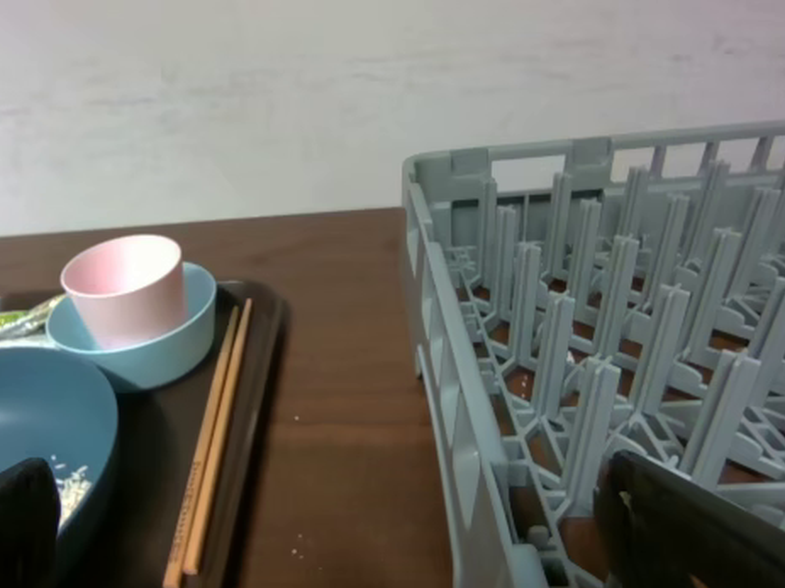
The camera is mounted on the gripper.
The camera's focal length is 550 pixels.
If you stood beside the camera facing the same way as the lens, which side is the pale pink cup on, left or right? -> left
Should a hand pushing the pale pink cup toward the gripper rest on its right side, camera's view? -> no
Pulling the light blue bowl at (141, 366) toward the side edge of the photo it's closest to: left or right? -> left
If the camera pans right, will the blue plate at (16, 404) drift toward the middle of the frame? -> no
